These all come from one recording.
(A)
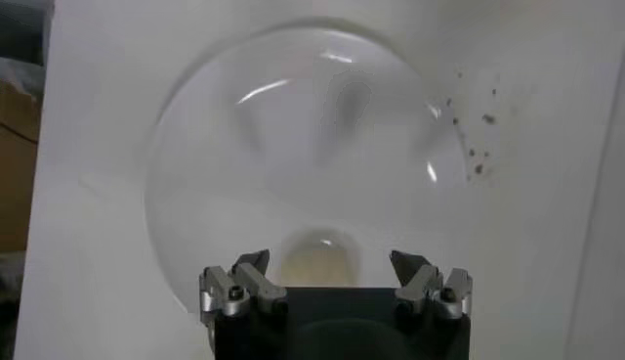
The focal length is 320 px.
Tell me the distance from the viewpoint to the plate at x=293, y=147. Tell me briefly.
Estimated at 30.9 cm.
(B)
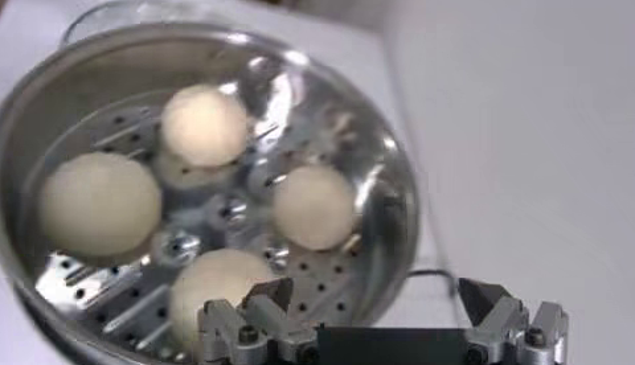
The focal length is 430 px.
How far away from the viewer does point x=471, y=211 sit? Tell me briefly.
Close to 56.4 cm.
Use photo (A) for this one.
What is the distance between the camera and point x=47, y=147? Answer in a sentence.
I'd say 28.4 cm.
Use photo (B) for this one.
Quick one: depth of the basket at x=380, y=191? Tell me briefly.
Approximately 38.3 cm.
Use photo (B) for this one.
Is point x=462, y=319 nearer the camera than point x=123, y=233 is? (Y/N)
N
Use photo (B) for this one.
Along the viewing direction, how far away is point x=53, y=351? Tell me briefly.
About 40.4 cm.
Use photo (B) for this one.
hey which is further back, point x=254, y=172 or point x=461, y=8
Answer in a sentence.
That would be point x=461, y=8.
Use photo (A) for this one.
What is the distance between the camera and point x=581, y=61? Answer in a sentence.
That's 34.5 cm.
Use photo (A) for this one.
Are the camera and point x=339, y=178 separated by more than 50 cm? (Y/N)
N
